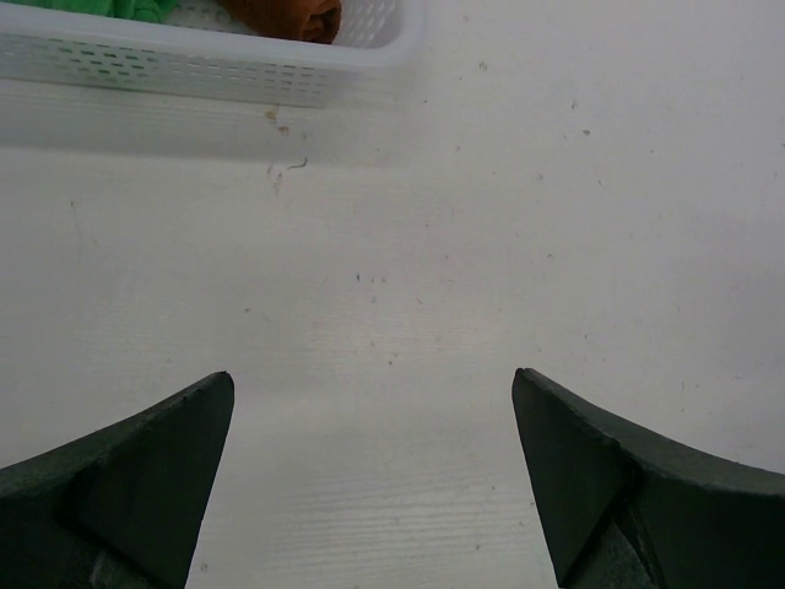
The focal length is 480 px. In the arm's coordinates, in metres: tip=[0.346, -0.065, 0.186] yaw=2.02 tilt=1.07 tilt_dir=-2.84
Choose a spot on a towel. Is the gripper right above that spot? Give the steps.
Towel: at (312, 21)
Spot straight below the gripper: (316, 389)
Offset right in the picture ≈ -0.016 m
Offset up in the picture ≈ 0.241 m
Picture right, in the arm's axes = (cos(yaw), sin(yaw)) = (cos(2.02), sin(2.02)) = (-0.434, 0.901)
Picture up, in the arm's axes = (-sin(yaw), cos(yaw)) = (-0.901, -0.434)
Move = offset right · picture right + offset up · picture up = -0.016 · (-0.434, 0.901) + 0.241 · (-0.901, -0.434) = (-0.210, -0.119) m
Goal = tip + move = (0.346, -0.065) + (-0.210, -0.119) = (0.136, -0.184) m
Distance to move = √((-0.210)² + (-0.119)²) = 0.241 m
Lined up (within 0.02 m)? 0.241 ≥ 0.02, so no
